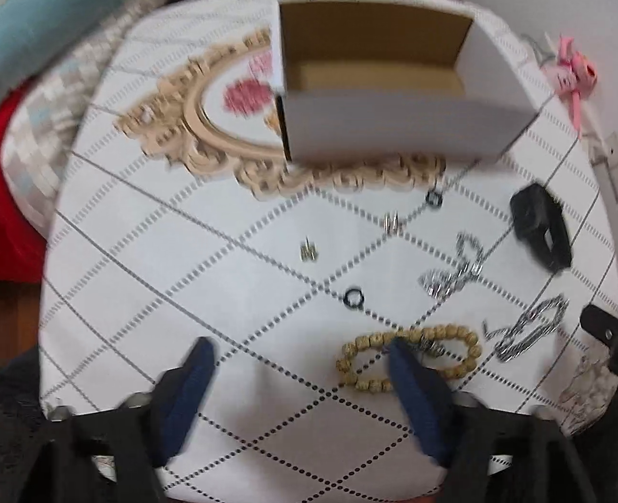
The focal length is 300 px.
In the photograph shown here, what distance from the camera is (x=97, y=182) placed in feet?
0.676

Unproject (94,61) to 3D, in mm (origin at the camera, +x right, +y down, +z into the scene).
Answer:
(-295, -270, 264)

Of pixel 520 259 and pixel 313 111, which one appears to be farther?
pixel 520 259

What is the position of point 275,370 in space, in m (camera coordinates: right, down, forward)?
(-0.021, 0.073, 0.170)

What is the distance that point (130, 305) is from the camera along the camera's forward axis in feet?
0.591

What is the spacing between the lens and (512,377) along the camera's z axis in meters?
0.163

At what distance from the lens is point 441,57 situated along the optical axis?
220 mm

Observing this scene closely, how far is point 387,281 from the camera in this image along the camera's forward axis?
183 mm

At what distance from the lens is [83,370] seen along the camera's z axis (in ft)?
0.547

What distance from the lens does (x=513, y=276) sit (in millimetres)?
182

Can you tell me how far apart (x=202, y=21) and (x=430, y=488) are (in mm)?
512

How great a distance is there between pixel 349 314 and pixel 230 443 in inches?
4.58

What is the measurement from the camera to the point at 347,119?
0.530ft

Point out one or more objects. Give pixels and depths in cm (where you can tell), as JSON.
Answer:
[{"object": "patterned table", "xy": [154, 272], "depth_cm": 18.6}, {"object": "black wristband", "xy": [538, 229], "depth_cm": 16.5}, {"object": "open white cardboard box", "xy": [394, 128], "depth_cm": 17.1}, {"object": "blue quilt", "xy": [34, 22]}, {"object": "wooden bead bracelet", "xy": [457, 354]}]

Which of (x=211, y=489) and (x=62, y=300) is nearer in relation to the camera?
(x=211, y=489)

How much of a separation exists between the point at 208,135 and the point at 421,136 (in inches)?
6.31

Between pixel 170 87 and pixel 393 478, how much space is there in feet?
1.228
